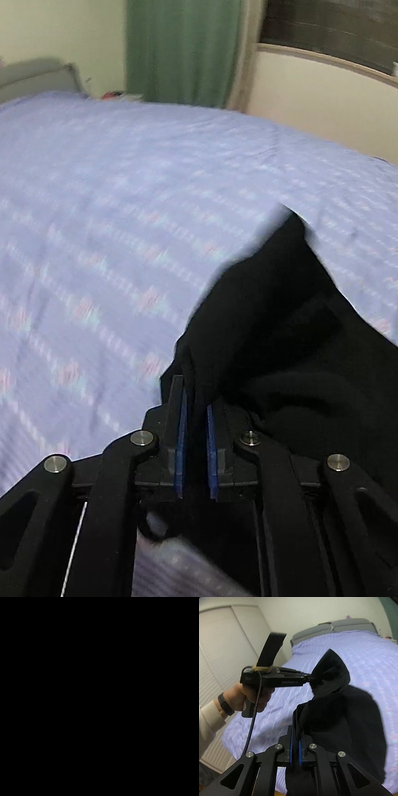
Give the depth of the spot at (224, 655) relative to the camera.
36.2 in
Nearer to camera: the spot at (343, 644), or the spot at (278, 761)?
The spot at (278, 761)
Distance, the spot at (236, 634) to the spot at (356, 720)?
72.3 in
